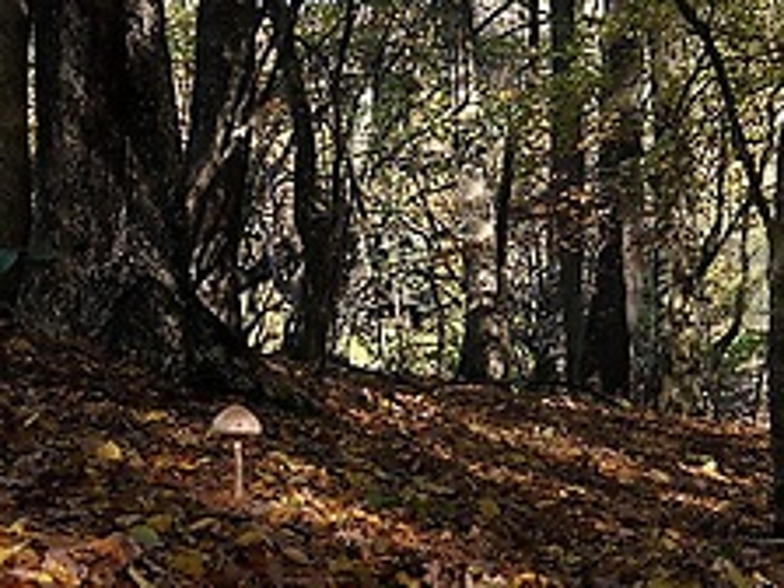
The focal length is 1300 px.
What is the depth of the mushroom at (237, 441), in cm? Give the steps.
Opposite edges: (217, 413), (246, 497)
Real span: about 33.0 cm
Apparent span = sqrt((246 - 217)^2 + (497 - 413)^2) = 89 px
Depth = focal length * real span / apparent span = 1300 * 33.0 / 89 = 482.0 cm
